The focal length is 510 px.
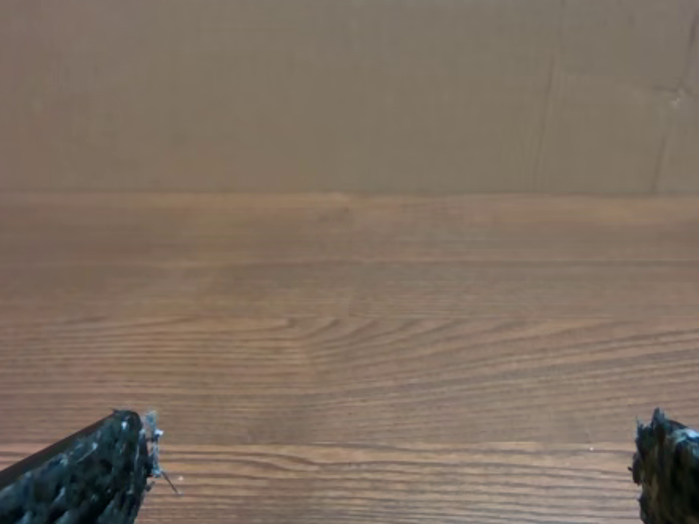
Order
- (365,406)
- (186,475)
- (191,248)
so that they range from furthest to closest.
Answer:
(191,248)
(365,406)
(186,475)

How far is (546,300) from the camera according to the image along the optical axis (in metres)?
0.413

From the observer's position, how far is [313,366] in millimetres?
362

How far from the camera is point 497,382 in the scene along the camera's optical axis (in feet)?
1.102

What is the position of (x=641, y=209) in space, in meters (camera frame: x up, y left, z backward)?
(0.060, -0.332, -0.552)

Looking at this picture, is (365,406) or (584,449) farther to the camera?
(365,406)

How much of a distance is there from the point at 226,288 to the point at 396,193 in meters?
0.253

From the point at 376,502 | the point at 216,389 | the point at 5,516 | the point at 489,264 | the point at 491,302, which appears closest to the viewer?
the point at 5,516

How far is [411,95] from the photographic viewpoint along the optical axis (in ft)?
1.856

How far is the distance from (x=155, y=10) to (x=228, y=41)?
0.078 m

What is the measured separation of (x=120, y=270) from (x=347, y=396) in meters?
0.269

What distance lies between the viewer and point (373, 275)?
461mm

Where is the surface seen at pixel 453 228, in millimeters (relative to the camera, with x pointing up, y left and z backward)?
(36, -110, -534)

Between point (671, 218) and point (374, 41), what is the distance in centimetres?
37.6

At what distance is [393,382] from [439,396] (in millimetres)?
32

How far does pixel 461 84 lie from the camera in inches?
21.84

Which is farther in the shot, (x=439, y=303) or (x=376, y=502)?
(x=439, y=303)

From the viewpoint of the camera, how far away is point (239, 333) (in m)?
0.399

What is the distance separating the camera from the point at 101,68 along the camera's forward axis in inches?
23.02

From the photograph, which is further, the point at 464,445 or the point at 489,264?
the point at 489,264

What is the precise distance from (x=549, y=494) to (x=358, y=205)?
390 millimetres

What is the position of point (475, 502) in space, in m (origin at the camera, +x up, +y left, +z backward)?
(-0.126, -0.066, -0.263)

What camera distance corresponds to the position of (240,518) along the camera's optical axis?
0.875 feet
